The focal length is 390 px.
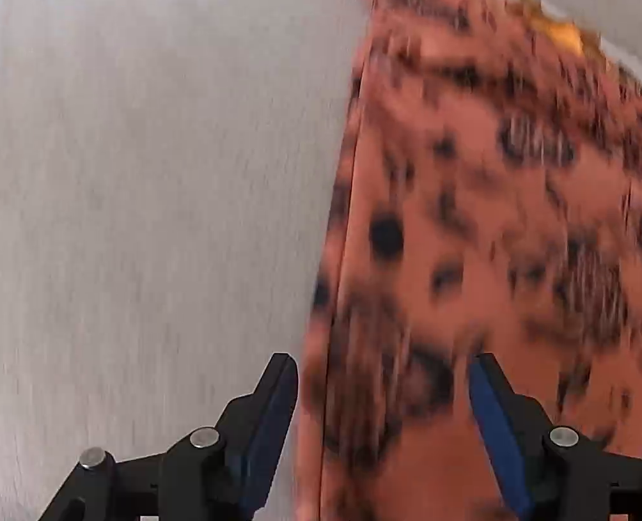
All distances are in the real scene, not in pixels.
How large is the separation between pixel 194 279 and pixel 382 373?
78mm

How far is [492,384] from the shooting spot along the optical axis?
3.69 inches

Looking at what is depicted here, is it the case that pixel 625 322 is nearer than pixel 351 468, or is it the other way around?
pixel 351 468

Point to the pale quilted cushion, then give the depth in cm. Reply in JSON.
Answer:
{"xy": [113, 155], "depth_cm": 16.1}

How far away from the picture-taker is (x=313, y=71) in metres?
0.207

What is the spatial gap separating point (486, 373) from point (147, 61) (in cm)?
22.5

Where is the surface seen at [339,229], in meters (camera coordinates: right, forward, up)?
(0.007, 0.154, 0.012)

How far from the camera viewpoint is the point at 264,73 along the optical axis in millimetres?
200

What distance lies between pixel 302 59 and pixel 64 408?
8.38 inches

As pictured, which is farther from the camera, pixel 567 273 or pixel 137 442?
pixel 567 273

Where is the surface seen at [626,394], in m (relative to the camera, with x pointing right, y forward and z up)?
(0.152, 0.146, -0.070)

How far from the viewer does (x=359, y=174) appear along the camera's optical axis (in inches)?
6.56

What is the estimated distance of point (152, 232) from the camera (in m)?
0.150

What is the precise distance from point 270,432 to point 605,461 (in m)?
0.079

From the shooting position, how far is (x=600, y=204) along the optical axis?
0.654ft

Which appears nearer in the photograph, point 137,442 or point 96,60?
point 137,442

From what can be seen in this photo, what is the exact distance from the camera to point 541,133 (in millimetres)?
210

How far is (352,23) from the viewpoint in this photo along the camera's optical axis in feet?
0.782
